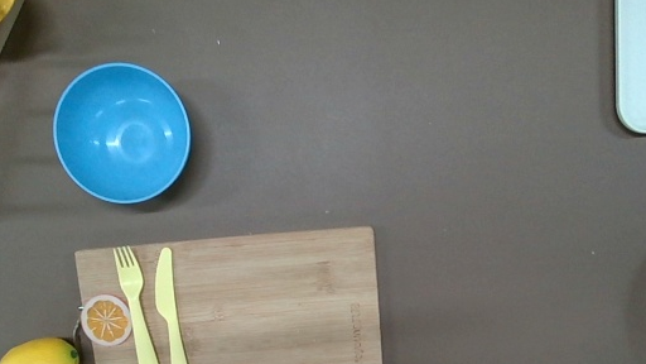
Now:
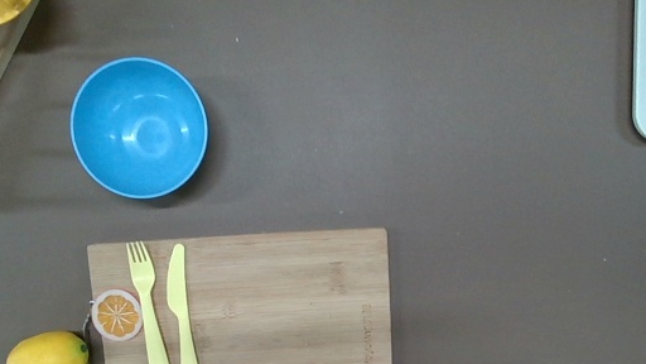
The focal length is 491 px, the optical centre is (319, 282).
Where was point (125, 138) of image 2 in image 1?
[109, 143]
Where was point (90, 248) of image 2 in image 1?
[77, 254]
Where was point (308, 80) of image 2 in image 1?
[290, 81]
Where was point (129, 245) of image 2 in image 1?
[116, 250]
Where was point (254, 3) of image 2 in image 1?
[234, 5]
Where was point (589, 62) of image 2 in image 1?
[571, 55]
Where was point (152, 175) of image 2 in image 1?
[137, 179]
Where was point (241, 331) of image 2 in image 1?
[230, 333]
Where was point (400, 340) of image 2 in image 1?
[390, 338]
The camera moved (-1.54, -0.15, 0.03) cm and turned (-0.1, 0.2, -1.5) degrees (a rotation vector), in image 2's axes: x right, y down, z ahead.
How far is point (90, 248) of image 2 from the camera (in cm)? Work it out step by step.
In image 1: (77, 254)
Lens distortion: small
Without the rotation = (77, 254) rotated by (0.1, -0.2, 1.5) degrees = (76, 247)
Disparity in x = 76 - 90 = -14 px
Pixels from centre = 76 - 319 = -243 px
Depth = (focal length · move right - pixels from centre · move ahead) / disparity = (491 · (-1.54) - (-243) · 0.03) / (-14) = (-756.14 - (-7.29)) / (-14) = -748.85 / (-14) = 53.5 cm
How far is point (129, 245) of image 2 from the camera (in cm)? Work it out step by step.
In image 1: (116, 250)
Lens distortion: small
Without the rotation = (116, 250) rotated by (0.1, -0.2, 1.5) degrees = (115, 244)
Disparity in x = 115 - 129 = -14 px
Pixels from centre = 115 - 319 = -204 px
Depth = (focal length · move right - pixels from centre · move ahead) / disparity = (491 · (-1.54) - (-204) · 0.03) / (-14) = (-756.14 - (-6.12)) / (-14) = -750.02 / (-14) = 53.6 cm
